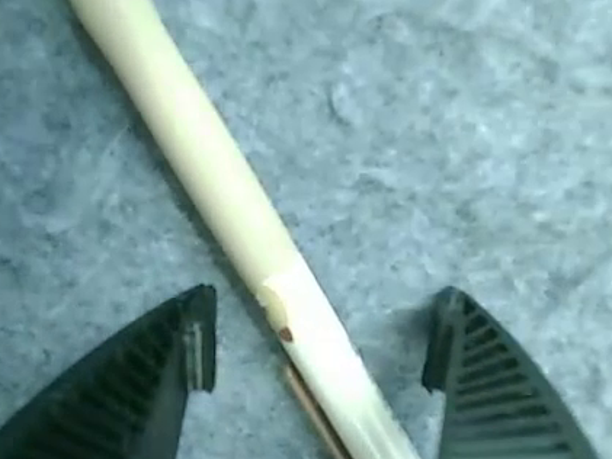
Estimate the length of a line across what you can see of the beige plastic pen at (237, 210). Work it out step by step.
Actual size ≈ 1.1 cm
Endpoints: (209, 227), (264, 195)
Size in the image = √((264 - 209)² + (227 - 195)²) = 64 px
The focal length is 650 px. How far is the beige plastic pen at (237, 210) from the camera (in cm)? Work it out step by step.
Distance = focal length × actual size / size in the image = 650 × 1.1 / 64 = 11.2 cm
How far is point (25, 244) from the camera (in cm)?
11.7
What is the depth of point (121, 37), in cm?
10.4
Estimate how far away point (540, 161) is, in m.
0.113
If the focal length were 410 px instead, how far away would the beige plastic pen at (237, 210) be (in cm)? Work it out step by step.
Distance = focal length × actual size / size in the image = 410 × 1.1 / 64 = 7.0 cm
